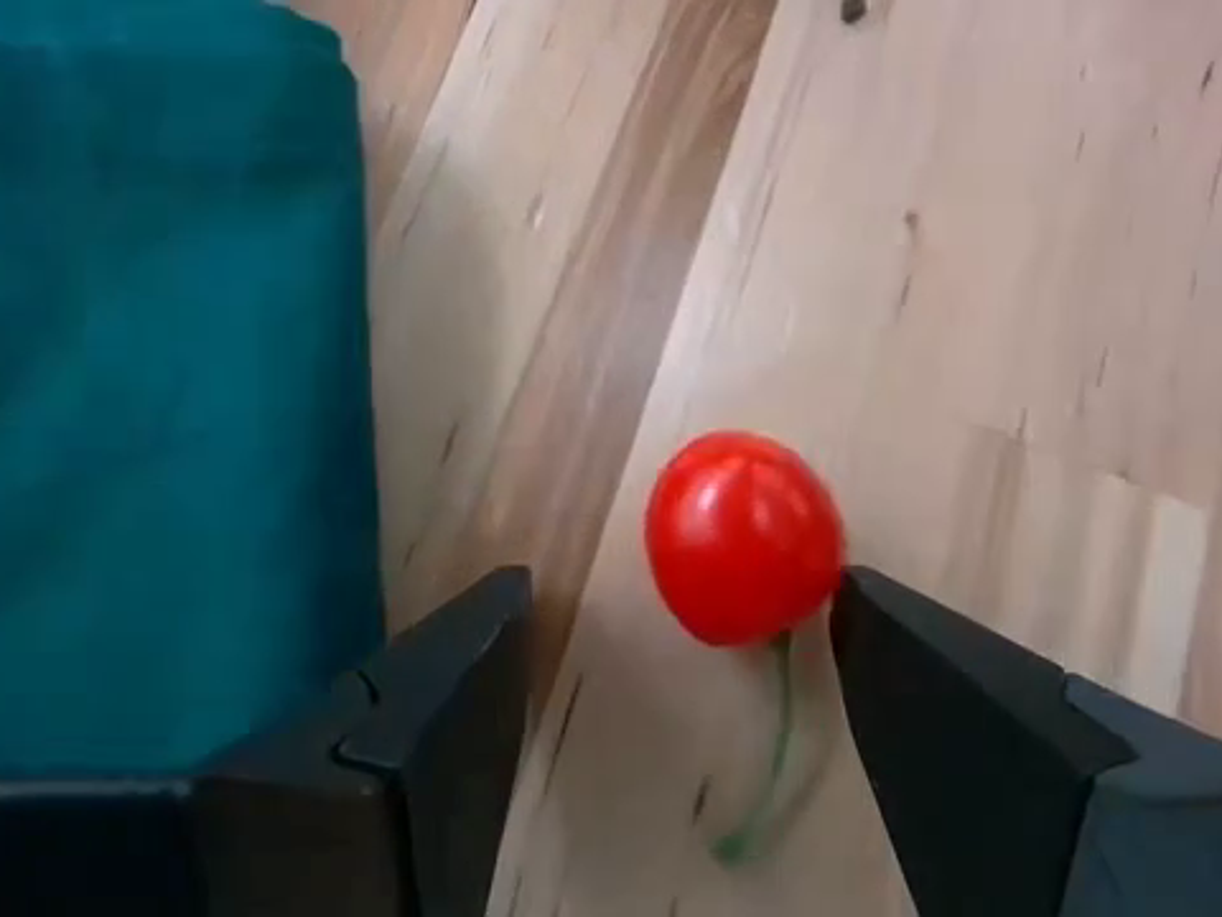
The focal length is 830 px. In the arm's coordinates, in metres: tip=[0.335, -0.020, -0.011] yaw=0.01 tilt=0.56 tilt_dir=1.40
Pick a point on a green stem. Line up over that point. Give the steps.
Green stem: pixel (737, 844)
Where the gripper would land: (697, 610)
Offset right in the image ≈ 0.006 m
Offset up in the image ≈ -0.030 m
Image right, in the arm's axes = (cos(yaw), sin(yaw)) = (cos(0.01), sin(0.01)) = (1.000, 0.010)
Image up, in the arm's axes = (-sin(yaw), cos(yaw)) = (-0.010, 1.000)
Move = offset right * image right + offset up * image up = 0.006 * (1.000, 0.010) + (-0.030) * (-0.010, 1.000) = (0.006, -0.030) m
Goal = tip + move = (0.335, -0.020) + (0.006, -0.030) = (0.341, -0.050) m
Distance to move = sqrt(0.006^2 + (-0.030)^2) = 0.031 m
Already lined up (within 0.02 m)? 0.031 >= 0.02, so no
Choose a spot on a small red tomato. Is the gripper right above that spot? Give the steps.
Small red tomato: pixel (744, 523)
Where the gripper would land: (697, 610)
Offset right in the image ≈ 0.004 m
Offset up in the image ≈ 0.010 m
Image right, in the arm's axes = (cos(yaw), sin(yaw)) = (cos(0.01), sin(0.01)) = (1.000, 0.010)
Image up, in the arm's axes = (-sin(yaw), cos(yaw)) = (-0.010, 1.000)
Move = offset right * image right + offset up * image up = 0.004 * (1.000, 0.010) + 0.010 * (-0.010, 1.000) = (0.004, 0.010) m
Goal = tip + move = (0.335, -0.020) + (0.004, 0.010) = (0.339, -0.010) m
Distance to move = sqrt(0.004^2 + 0.010^2) = 0.011 m
Lined up (within 0.02 m)? 0.011 < 0.02, so yes
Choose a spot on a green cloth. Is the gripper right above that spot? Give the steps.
Green cloth: pixel (92, 518)
Where the gripper would land: (697, 610)
Offset right in the image ≈ -0.072 m
Offset up in the image ≈ 0.010 m
Image right, in the arm's axes = (cos(yaw), sin(yaw)) = (cos(0.01), sin(0.01)) = (1.000, 0.010)
Image up, in the arm's axes = (-sin(yaw), cos(yaw)) = (-0.010, 1.000)
Move = offset right * image right + offset up * image up = -0.072 * (1.000, 0.010) + 0.010 * (-0.010, 1.000) = (-0.072, 0.009) m
Goal = tip + move = (0.335, -0.020) + (-0.072, 0.009) = (0.263, -0.011) m
Distance to move = sqrt((-0.072)^2 + 0.009^2) = 0.073 m
Lined up (within 0.02 m)? 0.073 >= 0.02, so no
